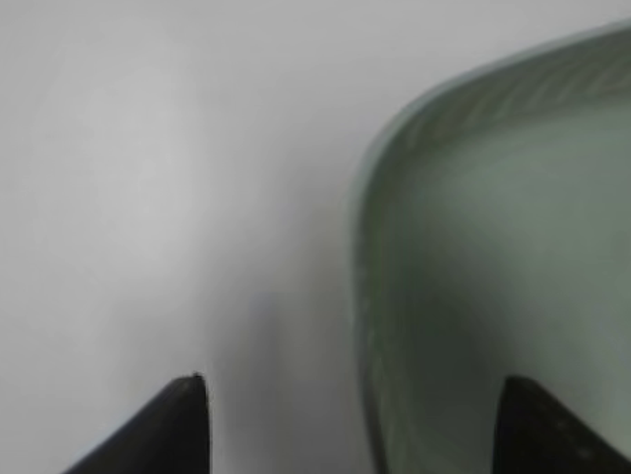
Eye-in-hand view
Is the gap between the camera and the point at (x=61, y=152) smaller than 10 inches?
yes

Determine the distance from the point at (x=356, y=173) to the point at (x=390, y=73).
1.3 inches

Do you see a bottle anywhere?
no

